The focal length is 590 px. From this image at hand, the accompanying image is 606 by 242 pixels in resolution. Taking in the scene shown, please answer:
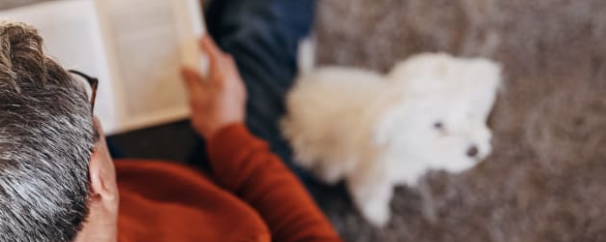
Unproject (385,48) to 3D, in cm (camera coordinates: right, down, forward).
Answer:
(17, -15, 127)

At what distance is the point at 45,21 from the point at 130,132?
251 mm

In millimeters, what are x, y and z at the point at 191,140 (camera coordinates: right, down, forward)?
(-215, 38, 1129)

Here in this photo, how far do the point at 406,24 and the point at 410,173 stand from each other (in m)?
0.34

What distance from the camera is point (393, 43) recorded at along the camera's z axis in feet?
4.16

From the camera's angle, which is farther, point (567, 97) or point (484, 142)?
point (567, 97)

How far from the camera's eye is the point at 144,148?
1.13m

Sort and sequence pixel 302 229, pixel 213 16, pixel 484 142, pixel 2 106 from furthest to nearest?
pixel 213 16, pixel 484 142, pixel 302 229, pixel 2 106

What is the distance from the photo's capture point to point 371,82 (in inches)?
43.6

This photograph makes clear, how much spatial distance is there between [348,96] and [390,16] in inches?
11.0

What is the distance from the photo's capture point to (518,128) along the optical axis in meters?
1.21

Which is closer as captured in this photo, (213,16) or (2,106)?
(2,106)

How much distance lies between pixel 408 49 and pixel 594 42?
380 millimetres

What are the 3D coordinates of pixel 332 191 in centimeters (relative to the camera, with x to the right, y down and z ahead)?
(6, 14, 118)

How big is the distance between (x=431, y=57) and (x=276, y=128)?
0.31 m

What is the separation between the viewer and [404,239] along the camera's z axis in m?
1.15

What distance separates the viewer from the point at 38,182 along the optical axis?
0.49m

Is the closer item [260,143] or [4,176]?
[4,176]

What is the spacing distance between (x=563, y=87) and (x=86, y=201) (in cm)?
102

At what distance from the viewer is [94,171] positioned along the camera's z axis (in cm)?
54

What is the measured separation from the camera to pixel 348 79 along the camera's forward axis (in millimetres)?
1120

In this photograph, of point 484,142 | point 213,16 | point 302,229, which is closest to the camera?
point 302,229

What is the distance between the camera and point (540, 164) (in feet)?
3.91
